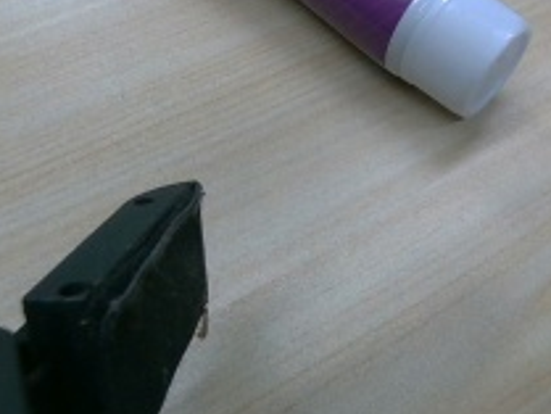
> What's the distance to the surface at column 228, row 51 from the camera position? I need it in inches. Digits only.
6.1
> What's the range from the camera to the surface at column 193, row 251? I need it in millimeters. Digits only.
93
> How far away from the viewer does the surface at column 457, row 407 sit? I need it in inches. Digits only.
4.4
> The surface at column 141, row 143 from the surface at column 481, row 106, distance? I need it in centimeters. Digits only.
8.3
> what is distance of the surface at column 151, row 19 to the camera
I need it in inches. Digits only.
6.4
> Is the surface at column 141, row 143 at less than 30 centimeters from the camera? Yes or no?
Yes
